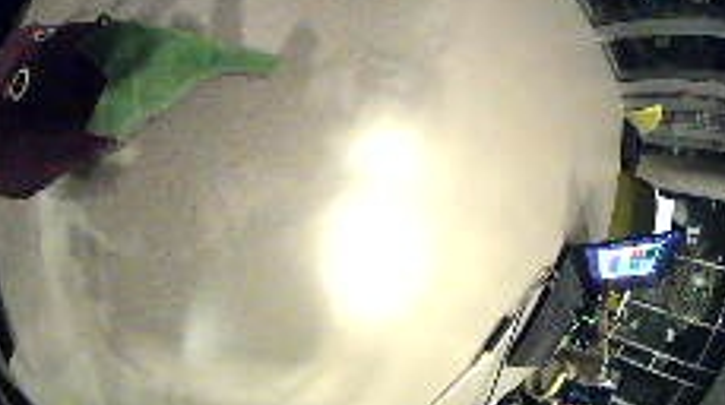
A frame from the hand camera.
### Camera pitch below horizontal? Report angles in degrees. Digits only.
64

